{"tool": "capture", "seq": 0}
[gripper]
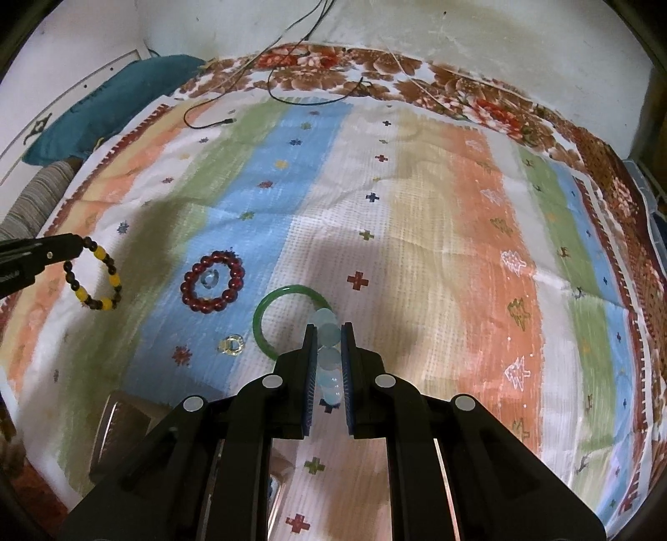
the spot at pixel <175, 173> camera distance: 344 mm
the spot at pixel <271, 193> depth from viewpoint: 311 mm
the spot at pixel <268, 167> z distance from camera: 344 mm
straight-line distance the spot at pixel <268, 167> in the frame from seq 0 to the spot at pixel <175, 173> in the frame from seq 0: 167 mm
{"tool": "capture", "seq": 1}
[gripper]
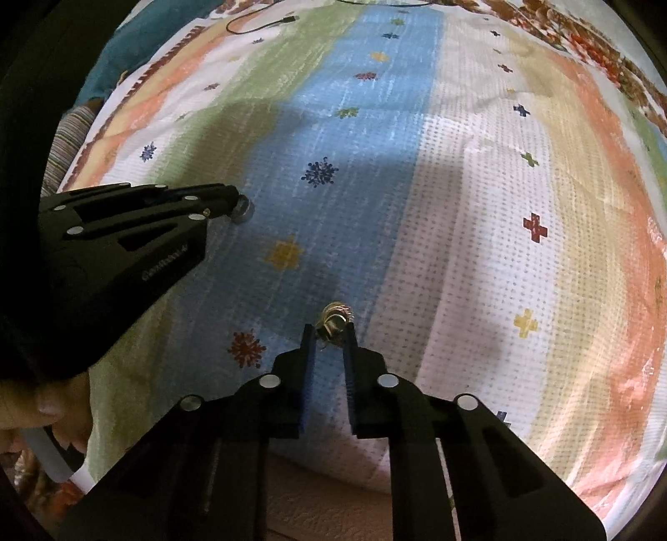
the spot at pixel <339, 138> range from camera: 159 mm
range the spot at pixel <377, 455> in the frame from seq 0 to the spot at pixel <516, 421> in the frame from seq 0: 144 mm
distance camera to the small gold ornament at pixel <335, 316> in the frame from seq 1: 123 mm
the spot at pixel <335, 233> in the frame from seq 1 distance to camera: 143 mm
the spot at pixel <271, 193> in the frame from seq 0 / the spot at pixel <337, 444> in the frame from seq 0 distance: 288 mm
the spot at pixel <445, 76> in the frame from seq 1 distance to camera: 169 mm
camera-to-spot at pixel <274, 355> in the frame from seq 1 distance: 128 mm
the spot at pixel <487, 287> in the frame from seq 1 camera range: 118 mm
